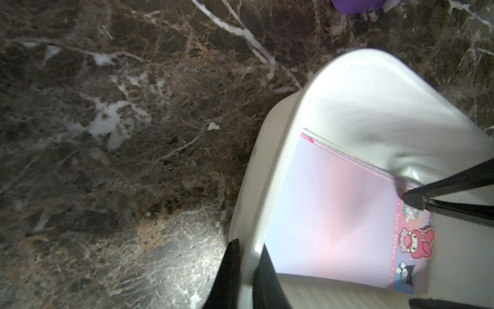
Where is the long pastel gradient sticker sheet @ (338,236) left-right relative to the gripper fingers, and how far? I need it in centimeters.
Answer:
Right: 8.4 cm.
In the approach direction, what's the distance between the fingertips and the long pastel gradient sticker sheet @ (338,236)? I need it in centimeters.
Answer:
Approximately 4.0 cm.
